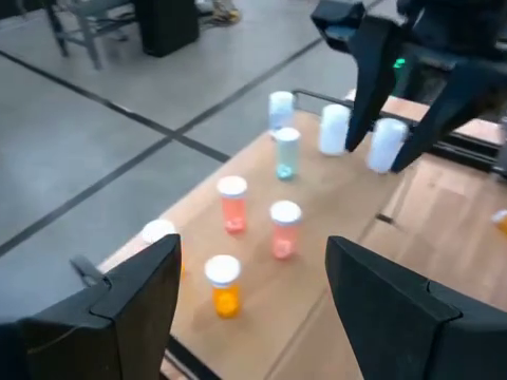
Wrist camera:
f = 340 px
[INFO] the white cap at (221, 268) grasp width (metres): 0.028
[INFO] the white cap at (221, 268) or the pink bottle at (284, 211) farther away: pink bottle
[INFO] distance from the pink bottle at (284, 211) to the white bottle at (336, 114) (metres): 0.187
